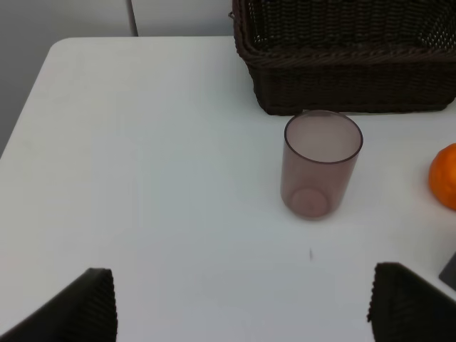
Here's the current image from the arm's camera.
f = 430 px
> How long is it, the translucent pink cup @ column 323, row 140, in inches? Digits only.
4.1
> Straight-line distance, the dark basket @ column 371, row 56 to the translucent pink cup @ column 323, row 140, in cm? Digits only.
11.7
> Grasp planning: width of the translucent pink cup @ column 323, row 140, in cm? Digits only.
6.3
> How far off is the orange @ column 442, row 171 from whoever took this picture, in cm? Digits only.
43.4
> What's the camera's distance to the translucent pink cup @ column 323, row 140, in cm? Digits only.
40.7
